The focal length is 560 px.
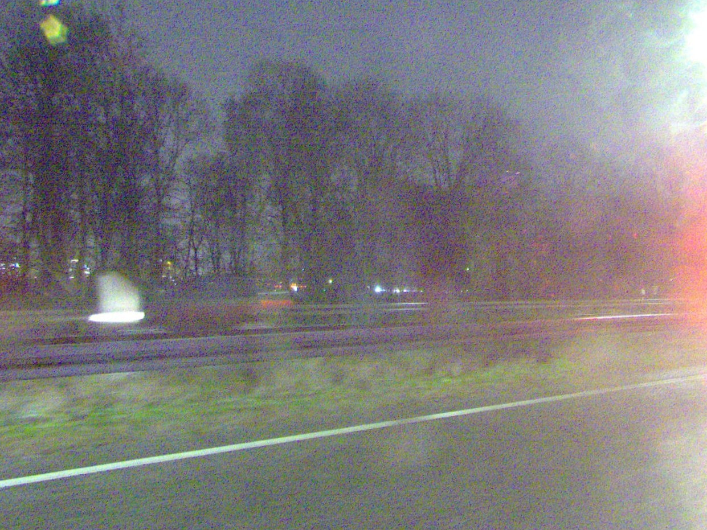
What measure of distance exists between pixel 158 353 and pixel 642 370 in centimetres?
693

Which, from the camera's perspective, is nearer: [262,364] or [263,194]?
[262,364]

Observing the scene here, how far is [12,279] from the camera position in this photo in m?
24.8

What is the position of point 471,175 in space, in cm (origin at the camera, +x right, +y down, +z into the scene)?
(567, -415, 2752)

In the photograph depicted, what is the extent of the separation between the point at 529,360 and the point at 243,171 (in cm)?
1718

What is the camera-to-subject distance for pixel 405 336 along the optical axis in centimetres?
767

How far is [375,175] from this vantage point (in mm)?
25444

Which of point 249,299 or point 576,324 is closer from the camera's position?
point 576,324

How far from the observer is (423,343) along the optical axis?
8.01 meters

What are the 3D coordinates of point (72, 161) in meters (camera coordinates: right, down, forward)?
(-15.62, -5.53, 30.34)

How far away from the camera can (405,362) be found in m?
7.61

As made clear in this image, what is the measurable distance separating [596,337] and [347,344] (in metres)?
5.55

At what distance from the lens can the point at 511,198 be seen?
2658 cm

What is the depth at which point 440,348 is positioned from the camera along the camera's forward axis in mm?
8274

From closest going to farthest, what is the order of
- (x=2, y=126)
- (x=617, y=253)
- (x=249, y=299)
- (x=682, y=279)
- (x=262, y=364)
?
(x=262, y=364) < (x=249, y=299) < (x=2, y=126) < (x=682, y=279) < (x=617, y=253)

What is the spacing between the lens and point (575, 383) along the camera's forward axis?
24.4 ft

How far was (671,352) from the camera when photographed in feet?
33.2

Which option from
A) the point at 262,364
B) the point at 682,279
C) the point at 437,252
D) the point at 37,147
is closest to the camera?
the point at 262,364

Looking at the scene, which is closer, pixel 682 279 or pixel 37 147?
pixel 37 147

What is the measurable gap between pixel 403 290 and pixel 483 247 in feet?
14.2

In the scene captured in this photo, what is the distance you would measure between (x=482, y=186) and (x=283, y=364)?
21565 mm

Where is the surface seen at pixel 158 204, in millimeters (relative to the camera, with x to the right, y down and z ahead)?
(-9884, -2957, 27817)

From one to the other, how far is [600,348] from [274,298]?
7.44m
